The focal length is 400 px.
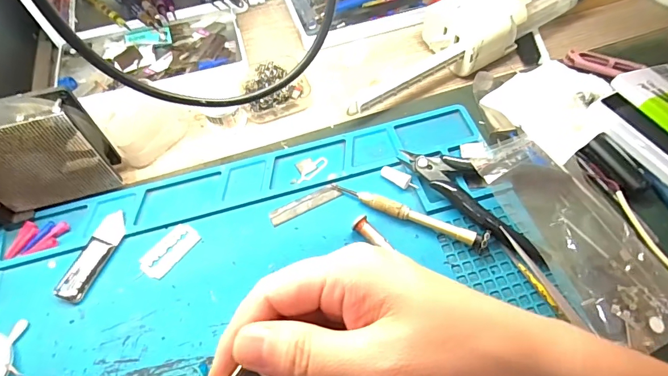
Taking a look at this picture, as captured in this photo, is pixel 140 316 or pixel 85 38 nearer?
pixel 140 316

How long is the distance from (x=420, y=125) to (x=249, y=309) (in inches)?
8.66

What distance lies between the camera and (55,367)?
248mm

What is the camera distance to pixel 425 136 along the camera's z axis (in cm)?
32.7

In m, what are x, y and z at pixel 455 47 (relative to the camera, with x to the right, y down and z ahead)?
(0.106, -0.122, 0.345)

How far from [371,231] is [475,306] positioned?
0.121 metres

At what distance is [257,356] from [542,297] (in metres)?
0.190

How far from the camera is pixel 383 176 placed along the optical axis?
307 millimetres

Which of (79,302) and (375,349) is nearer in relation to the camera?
(375,349)

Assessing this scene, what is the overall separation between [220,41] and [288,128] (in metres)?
0.136

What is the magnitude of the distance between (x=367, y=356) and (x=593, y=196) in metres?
0.228

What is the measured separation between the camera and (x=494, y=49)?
0.344 m

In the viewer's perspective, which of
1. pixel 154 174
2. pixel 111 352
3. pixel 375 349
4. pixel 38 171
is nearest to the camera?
pixel 375 349

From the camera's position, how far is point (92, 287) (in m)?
0.273

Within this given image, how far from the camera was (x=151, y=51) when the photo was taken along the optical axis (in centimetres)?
39.6

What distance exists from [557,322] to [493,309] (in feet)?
0.098

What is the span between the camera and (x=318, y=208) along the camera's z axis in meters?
0.297

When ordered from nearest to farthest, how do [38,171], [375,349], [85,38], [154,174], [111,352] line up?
[375,349] < [111,352] < [38,171] < [154,174] < [85,38]

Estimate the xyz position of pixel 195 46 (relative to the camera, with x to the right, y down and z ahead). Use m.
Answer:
(-0.139, -0.142, 0.399)

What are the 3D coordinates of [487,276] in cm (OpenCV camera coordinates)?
(10.3, 5.9, 26.6)

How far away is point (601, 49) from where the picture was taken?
369 millimetres

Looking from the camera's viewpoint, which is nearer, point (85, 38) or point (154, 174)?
point (154, 174)

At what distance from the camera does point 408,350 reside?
14.5cm
